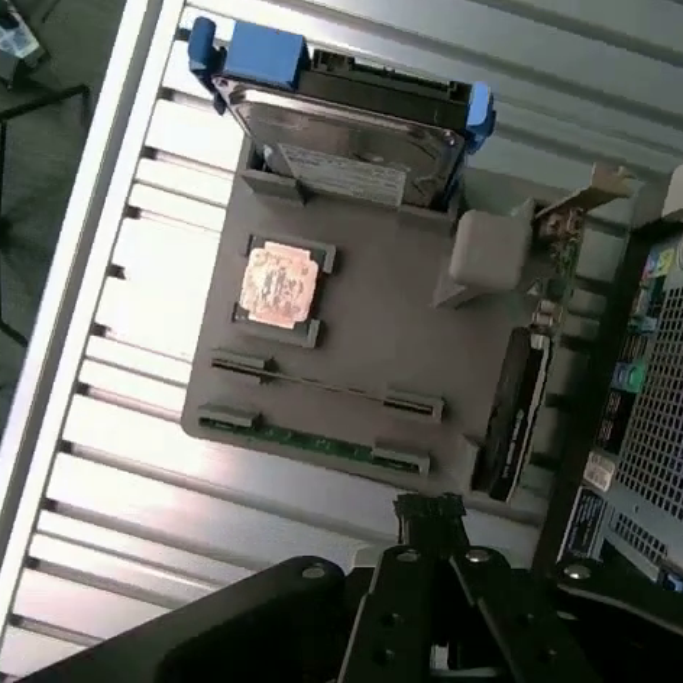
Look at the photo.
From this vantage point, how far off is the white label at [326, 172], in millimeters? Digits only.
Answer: 298
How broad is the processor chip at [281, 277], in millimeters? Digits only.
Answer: 44
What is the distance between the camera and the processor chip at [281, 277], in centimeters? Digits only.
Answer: 34.7
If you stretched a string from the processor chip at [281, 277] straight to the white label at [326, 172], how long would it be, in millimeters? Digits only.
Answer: 77
